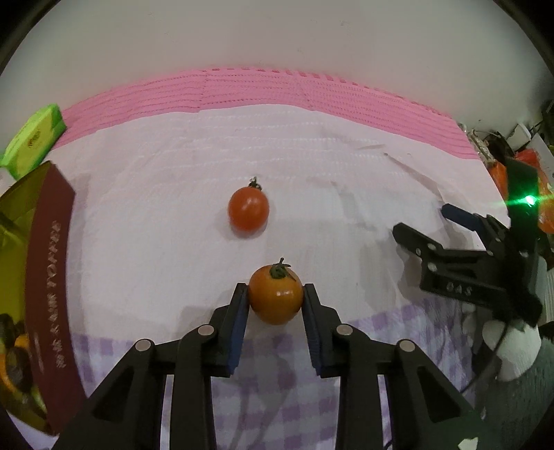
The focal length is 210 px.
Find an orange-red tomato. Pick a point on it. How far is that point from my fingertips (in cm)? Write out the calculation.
Where the fingertips would meet: at (275, 291), depth ≈ 13.1 cm
Orange-red tomato: at (276, 293), depth ≈ 10.1 cm
Forward = object depth - fingertip depth = 10.1 - 13.1 = -3.0 cm
Right of the fingertips ≈ 0.0 cm
Down from the fingertips ≈ -0.7 cm
Straight-line distance = √(forward² + right² + down²) = √((-3.0)² + 0.0² + (-0.7)²) = 3.1 cm
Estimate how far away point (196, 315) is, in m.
0.126
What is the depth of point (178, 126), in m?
0.200
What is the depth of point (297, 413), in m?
0.105
